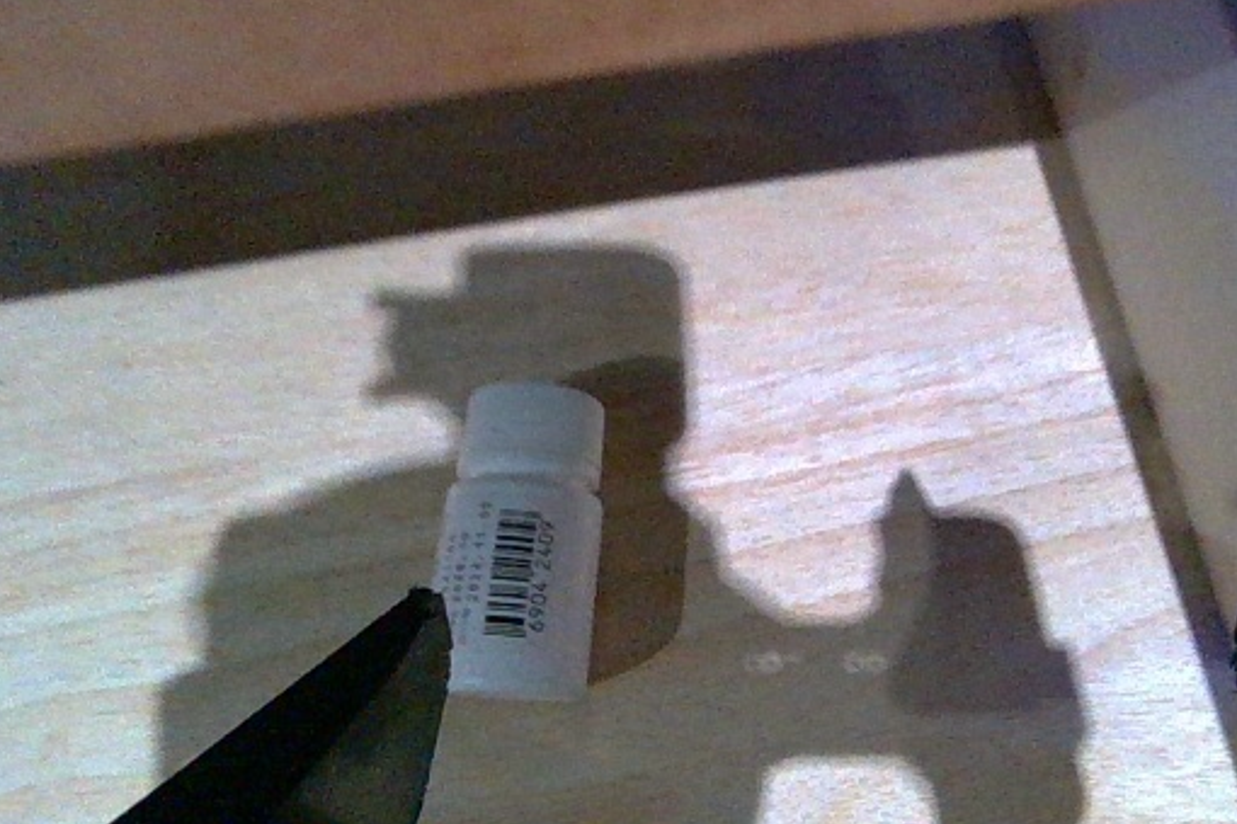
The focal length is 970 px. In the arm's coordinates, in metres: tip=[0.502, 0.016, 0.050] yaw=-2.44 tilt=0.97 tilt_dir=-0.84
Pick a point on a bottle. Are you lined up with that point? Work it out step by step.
Bottle: pixel (527, 548)
Where the gripper would land if lowered vertically: (811, 742)
Offset right in the picture ≈ -0.051 m
Offset up in the picture ≈ 0.029 m
Picture right, in the arm's axes = (cos(yaw), sin(yaw)) = (cos(-2.44), sin(-2.44)) = (-0.764, -0.645)
Picture up, in the arm's axes = (-sin(yaw), cos(yaw)) = (0.645, -0.764)
Move = offset right × picture right + offset up × picture up = -0.051 × (-0.764, -0.645) + 0.029 × (0.645, -0.764) = (0.058, 0.011) m
Goal = tip + move = (0.502, 0.016) + (0.058, 0.011) = (0.560, 0.027) m
Length of the move = √(0.058² + 0.011²) = 0.059 m
Lined up (within 0.02 m)? 0.059 ≥ 0.02, so no
